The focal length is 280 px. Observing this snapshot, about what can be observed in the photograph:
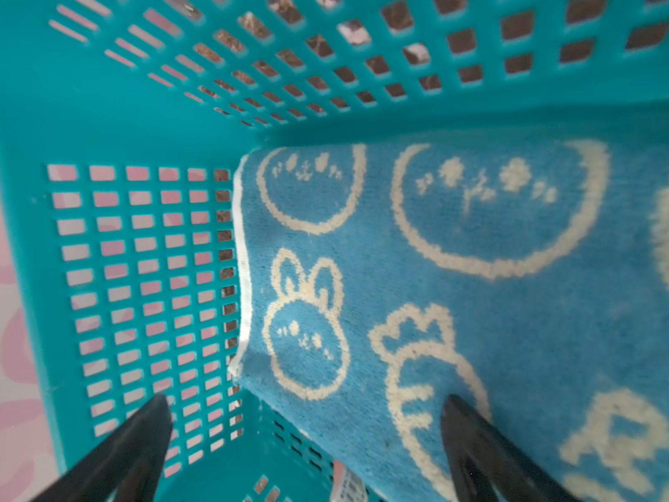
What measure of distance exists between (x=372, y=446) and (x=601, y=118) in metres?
0.121

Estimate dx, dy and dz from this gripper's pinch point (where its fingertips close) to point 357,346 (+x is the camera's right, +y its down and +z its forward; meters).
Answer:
(0.020, -0.014, 0.024)

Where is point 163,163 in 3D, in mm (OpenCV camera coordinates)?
(-86, -41, 132)

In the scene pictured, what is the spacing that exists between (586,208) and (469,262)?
2.7cm

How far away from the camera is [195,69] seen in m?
0.088

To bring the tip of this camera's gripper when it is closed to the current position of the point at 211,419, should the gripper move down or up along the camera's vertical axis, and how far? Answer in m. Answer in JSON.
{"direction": "down", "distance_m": 0.053}

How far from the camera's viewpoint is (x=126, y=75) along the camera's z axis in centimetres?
9.5

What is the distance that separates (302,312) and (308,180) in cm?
5.7

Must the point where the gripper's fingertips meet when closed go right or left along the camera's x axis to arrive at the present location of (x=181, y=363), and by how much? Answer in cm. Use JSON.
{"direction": "left", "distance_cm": 7.9}

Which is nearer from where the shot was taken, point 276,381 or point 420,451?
point 420,451

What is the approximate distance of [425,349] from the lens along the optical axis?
102 millimetres

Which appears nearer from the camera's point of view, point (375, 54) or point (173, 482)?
point (375, 54)

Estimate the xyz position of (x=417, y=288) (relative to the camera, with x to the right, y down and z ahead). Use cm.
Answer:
(2.7, 1.2, 9.8)

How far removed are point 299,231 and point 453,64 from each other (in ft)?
0.238

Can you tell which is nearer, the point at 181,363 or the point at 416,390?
the point at 416,390

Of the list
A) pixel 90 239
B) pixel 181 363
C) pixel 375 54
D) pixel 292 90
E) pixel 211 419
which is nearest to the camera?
pixel 375 54

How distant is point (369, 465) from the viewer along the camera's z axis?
0.115 m

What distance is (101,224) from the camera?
121 mm

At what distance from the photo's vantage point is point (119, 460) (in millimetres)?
64

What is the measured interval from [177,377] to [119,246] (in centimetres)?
7.7

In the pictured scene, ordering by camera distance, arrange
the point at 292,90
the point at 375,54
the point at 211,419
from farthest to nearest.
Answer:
the point at 211,419
the point at 292,90
the point at 375,54

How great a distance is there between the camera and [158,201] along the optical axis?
0.134m

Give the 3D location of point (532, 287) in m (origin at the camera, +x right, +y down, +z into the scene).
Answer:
(0.051, 0.009, 0.081)

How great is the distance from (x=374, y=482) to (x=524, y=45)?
13.8cm

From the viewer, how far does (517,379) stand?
0.088m

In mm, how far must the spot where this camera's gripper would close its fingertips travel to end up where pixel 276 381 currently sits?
48

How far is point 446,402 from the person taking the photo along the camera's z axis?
0.096 m
